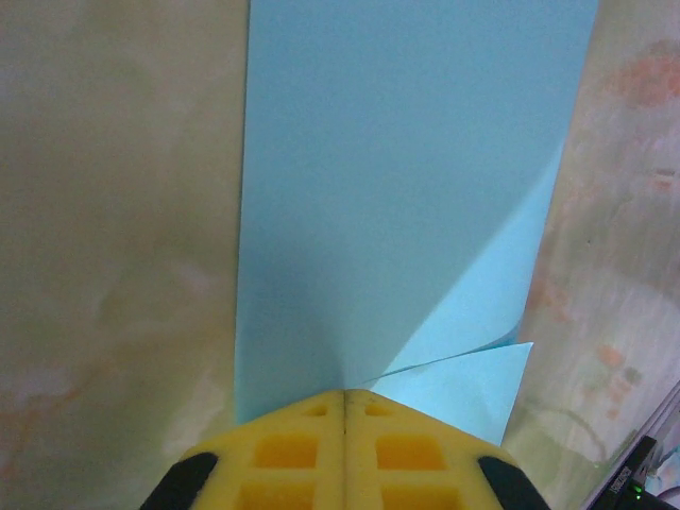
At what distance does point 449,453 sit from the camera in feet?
0.212

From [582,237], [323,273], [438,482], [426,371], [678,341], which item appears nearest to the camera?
[438,482]

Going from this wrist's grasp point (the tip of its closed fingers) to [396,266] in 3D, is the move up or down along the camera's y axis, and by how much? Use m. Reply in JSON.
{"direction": "up", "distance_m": 0.027}

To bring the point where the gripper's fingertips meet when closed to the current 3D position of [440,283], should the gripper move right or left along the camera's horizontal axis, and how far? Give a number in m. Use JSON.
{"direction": "right", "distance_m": 0.025}

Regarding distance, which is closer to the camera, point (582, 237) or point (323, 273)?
point (323, 273)

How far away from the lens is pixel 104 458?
0.062 m

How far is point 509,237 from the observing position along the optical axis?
0.419ft

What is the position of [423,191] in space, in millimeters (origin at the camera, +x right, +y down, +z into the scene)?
(19, -14, 95)

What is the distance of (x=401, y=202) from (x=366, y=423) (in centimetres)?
4.6

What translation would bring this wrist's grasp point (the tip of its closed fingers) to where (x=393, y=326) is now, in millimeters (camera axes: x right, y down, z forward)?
(12, -12, 6)

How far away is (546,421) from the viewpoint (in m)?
0.199

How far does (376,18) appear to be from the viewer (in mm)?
75

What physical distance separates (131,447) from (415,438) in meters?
0.046

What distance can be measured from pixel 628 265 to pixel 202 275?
24.0 centimetres

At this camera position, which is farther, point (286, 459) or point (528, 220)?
point (528, 220)

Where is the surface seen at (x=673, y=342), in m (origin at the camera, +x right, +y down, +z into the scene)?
(0.321, 0.085, 0.399)

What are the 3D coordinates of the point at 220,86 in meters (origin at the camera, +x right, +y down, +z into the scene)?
(-0.017, -0.024, 0.060)

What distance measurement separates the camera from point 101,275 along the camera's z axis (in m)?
0.056

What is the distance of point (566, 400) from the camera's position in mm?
212

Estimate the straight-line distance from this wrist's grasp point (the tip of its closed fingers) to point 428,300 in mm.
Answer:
31

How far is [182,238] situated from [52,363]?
0.023 meters

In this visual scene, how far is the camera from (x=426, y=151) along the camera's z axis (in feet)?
0.305

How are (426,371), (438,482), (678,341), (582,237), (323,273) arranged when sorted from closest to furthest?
(438,482), (323,273), (426,371), (582,237), (678,341)

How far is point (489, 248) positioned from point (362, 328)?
5.0 centimetres

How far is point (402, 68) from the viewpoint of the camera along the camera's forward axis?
0.269 feet

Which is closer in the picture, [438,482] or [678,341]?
[438,482]

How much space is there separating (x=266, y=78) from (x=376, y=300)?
0.052m
